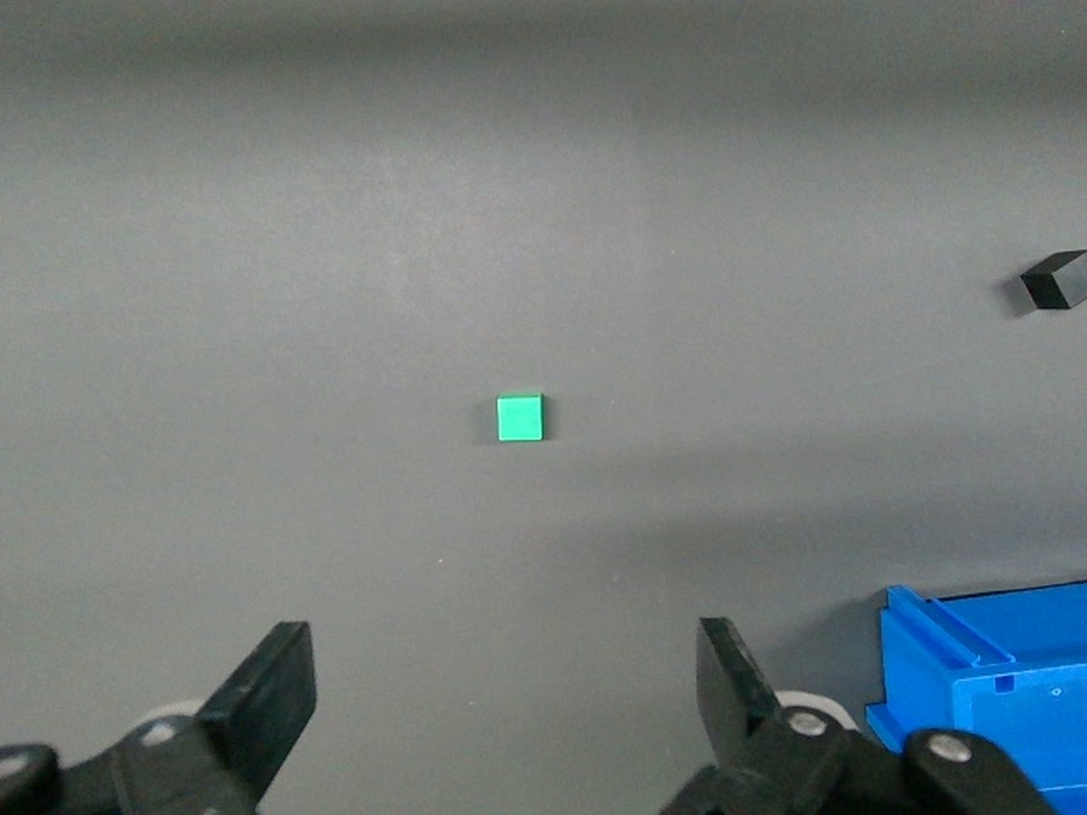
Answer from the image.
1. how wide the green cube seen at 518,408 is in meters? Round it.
0.04
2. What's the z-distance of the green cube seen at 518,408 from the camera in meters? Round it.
0.55
